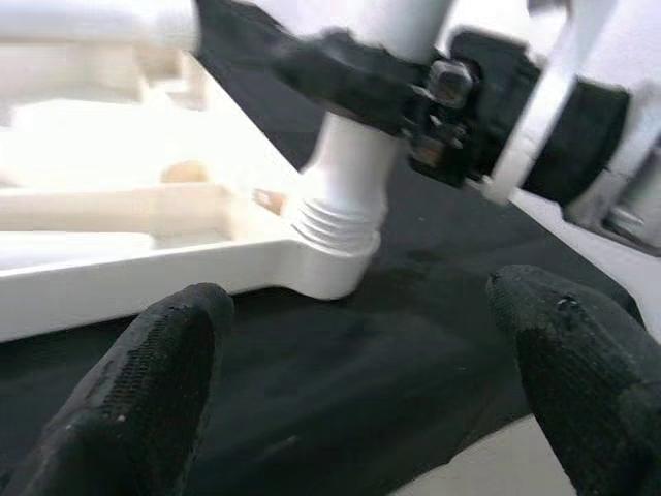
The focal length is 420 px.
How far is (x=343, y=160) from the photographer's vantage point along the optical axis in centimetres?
20.1

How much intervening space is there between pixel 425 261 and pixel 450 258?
0.028 metres

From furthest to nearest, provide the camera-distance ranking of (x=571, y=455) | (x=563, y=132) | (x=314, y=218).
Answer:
1. (x=314, y=218)
2. (x=563, y=132)
3. (x=571, y=455)

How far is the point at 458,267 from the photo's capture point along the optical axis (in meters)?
0.329

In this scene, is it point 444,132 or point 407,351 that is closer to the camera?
point 444,132

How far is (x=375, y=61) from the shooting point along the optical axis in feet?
0.525

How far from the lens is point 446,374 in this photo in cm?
24.4

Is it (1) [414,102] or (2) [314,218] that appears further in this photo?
(2) [314,218]

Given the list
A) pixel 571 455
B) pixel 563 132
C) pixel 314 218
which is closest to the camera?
pixel 571 455

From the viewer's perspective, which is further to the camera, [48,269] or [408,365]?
[408,365]

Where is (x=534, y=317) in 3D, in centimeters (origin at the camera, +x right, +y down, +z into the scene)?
(3.7, 1.3, 7.9)

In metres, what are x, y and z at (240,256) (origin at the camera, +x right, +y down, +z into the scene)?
(-0.049, 0.004, 0.215)

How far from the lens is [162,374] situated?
6.7 centimetres

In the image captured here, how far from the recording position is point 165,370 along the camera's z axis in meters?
0.068

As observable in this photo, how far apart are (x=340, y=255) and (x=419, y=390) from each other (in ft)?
0.286

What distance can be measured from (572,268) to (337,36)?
323mm

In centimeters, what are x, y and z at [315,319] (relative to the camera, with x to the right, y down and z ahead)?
(-1.2, 4.0, 23.9)

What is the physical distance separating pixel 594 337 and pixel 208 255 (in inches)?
6.78

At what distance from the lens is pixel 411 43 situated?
0.163m

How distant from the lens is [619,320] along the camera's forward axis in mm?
68

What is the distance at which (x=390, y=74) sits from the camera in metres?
0.160

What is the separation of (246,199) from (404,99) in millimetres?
125

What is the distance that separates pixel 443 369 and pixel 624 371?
0.194 m
